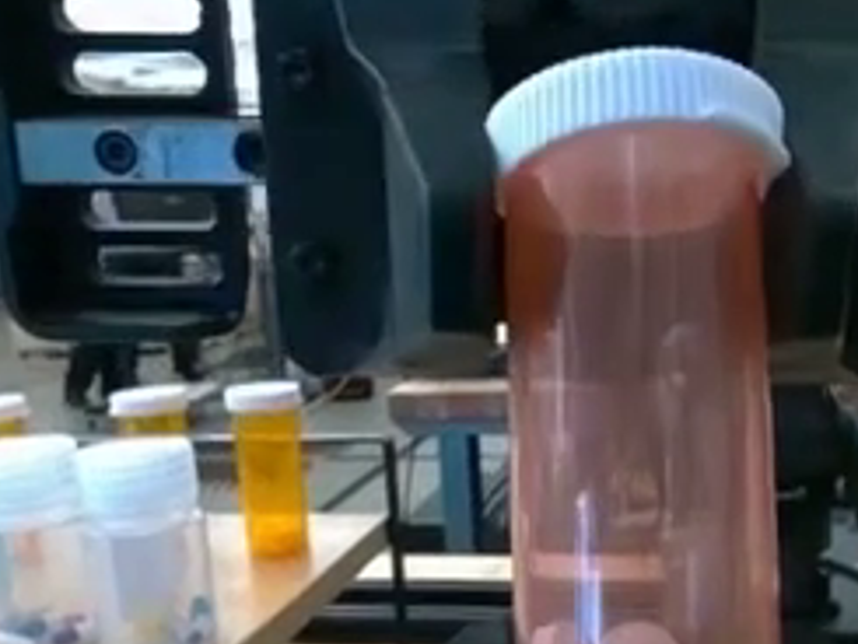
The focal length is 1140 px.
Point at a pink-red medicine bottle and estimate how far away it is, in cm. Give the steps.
Pixel: (632, 509)
Edges: (512, 459), (770, 446)
Apparent size = √((770 − 512)² + (459 − 446)²) = 258 px
True size ≈ 2.2 cm
Distance from the camera = focal length × true size / apparent size = 1140 × 2.2 / 258 = 9.7 cm
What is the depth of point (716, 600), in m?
0.094
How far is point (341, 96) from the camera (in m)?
0.152
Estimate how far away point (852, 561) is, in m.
0.678
